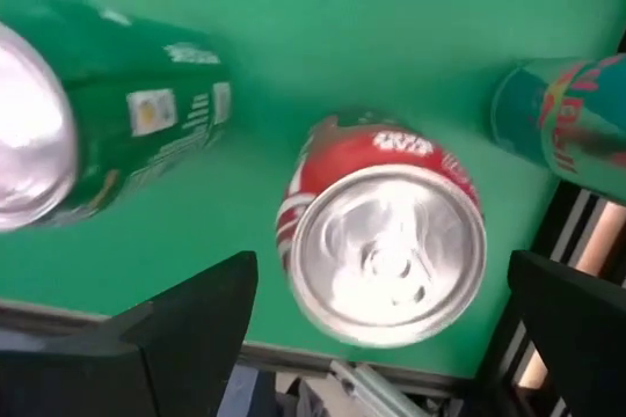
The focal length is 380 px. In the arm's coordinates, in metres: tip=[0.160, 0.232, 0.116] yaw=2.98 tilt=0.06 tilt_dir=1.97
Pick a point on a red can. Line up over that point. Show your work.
Red can: pixel (385, 246)
Where the gripper would land: (392, 268)
Offset right in the image ≈ -0.003 m
Offset up in the image ≈ 0.010 m
Image right, in the arm's axes = (cos(yaw), sin(yaw)) = (cos(2.98), sin(2.98)) = (-0.987, 0.161)
Image up, in the arm's axes = (-sin(yaw), cos(yaw)) = (-0.161, -0.987)
Move = offset right · image right + offset up · image up = -0.003 · (-0.987, 0.161) + 0.010 · (-0.161, -0.987) = (0.001, -0.010) m
Goal = tip + move = (0.160, 0.232) + (0.001, -0.010) = (0.161, 0.222) m
Distance to move = √(0.001² + (-0.010)²) = 0.010 m
Lined up before moving (within 0.02 m)? 0.010 < 0.02, so yes
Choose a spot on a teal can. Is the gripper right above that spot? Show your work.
Teal can: pixel (614, 138)
Where the gripper would land: (392, 268)
Offset right in the image ≈ 0.067 m
Offset up in the image ≈ 0.034 m
Image right, in the arm's axes = (cos(yaw), sin(yaw)) = (cos(2.98), sin(2.98)) = (-0.987, 0.161)
Image up, in the arm's axes = (-sin(yaw), cos(yaw)) = (-0.161, -0.987)
Move = offset right · image right + offset up · image up = 0.067 · (-0.987, 0.161) + 0.034 · (-0.161, -0.987) = (-0.072, -0.023) m
Goal = tip + move = (0.160, 0.232) + (-0.072, -0.023) = (0.088, 0.209) m
Distance to move = √((-0.072)² + (-0.023)²) = 0.076 m
Lined up (within 0.02 m)? 0.076 ≥ 0.02, so no
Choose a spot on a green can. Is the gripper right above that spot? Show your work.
Green can: pixel (103, 116)
Where the gripper would land: (392, 268)
Offset right in the image ≈ -0.074 m
Offset up in the image ≈ 0.044 m
Image right, in the arm's axes = (cos(yaw), sin(yaw)) = (cos(2.98), sin(2.98)) = (-0.987, 0.161)
Image up, in the arm's axes = (-sin(yaw), cos(yaw)) = (-0.161, -0.987)
Move = offset right · image right + offset up · image up = -0.074 · (-0.987, 0.161) + 0.044 · (-0.161, -0.987) = (0.066, -0.055) m
Goal = tip + move = (0.160, 0.232) + (0.066, -0.055) = (0.226, 0.177) m
Distance to move = √(0.066² + (-0.055)²) = 0.086 m
Lined up (within 0.02 m)? 0.086 ≥ 0.02, so no
